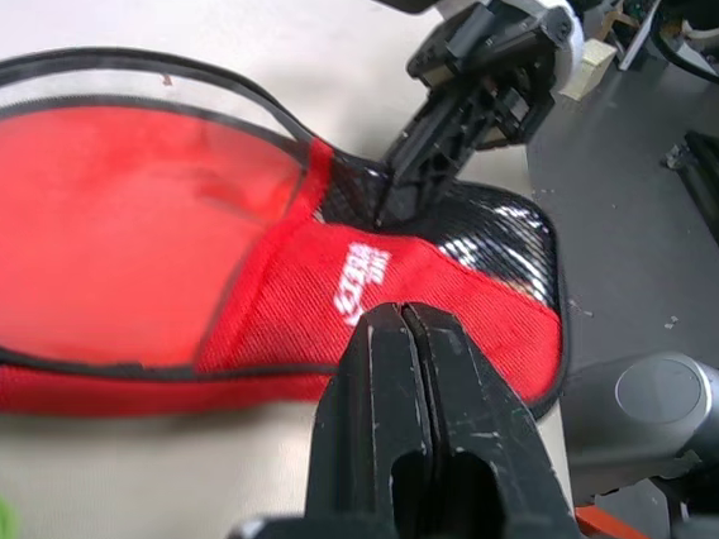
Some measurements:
Are the camera and the surface at <715, 538> separated by more than 1 inch?
yes

Could you figure out which of the surface at <127, 143> and the surface at <513, 44> is farther away?
surface at <127, 143>

Say whether the surface at <380, 290> is located less than 5.1 inches from the camera that shot this.
no

